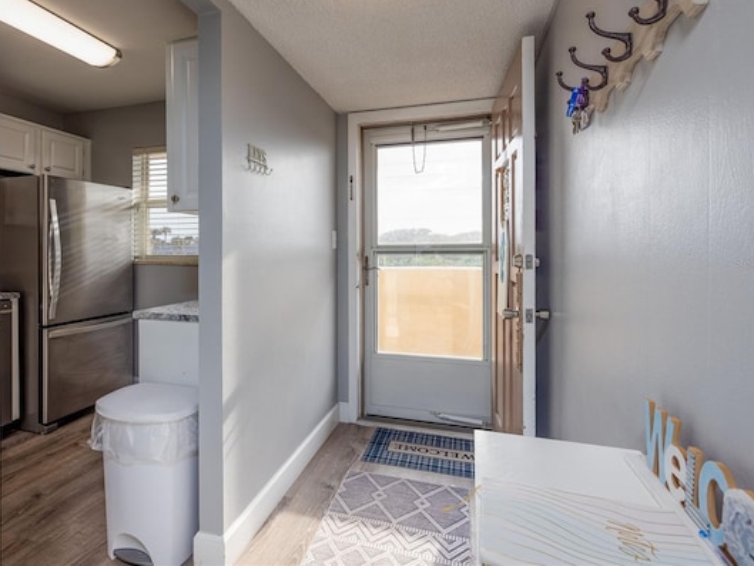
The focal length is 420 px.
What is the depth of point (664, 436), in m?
0.75
